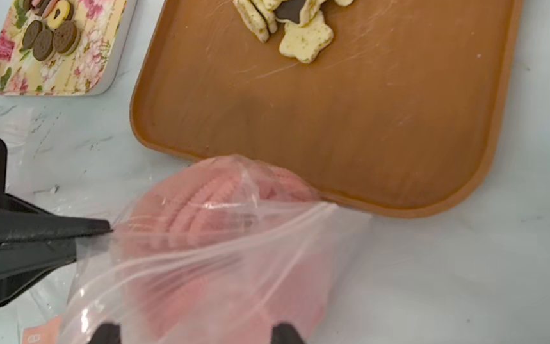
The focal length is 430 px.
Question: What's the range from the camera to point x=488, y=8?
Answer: 214 mm

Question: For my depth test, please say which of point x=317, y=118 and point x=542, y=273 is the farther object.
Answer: Point x=317, y=118

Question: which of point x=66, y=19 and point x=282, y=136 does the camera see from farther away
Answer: Point x=66, y=19

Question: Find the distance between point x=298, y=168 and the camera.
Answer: 240 mm

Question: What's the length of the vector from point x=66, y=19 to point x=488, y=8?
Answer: 349 mm

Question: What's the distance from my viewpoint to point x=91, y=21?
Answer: 366 mm

